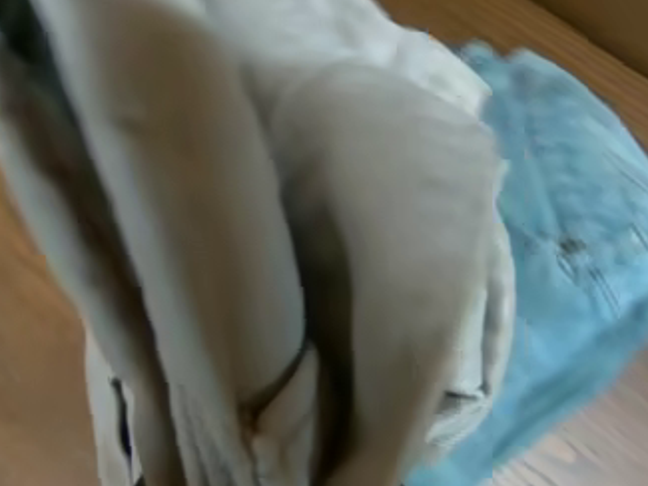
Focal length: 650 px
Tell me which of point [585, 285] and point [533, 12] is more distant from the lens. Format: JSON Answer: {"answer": "point [533, 12]"}
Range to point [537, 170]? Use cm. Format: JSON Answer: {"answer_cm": 43.5}
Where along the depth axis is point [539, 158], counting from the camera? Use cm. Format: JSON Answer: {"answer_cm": 43.6}
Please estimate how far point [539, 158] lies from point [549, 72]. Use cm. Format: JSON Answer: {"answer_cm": 7.0}
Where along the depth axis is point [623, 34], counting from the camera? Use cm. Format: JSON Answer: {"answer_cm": 47.1}
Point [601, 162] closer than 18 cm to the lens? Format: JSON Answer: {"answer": false}
